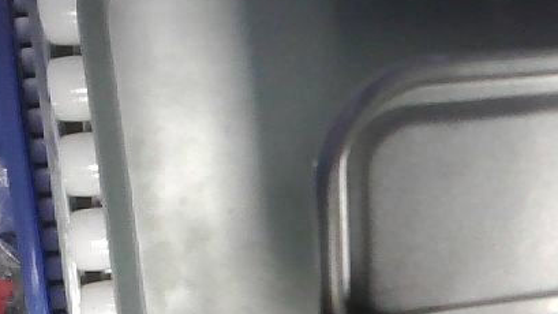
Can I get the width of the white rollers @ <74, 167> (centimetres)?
Somewhere near 1.5 centimetres.

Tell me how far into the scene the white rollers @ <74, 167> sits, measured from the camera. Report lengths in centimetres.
Close to 30.0 centimetres.

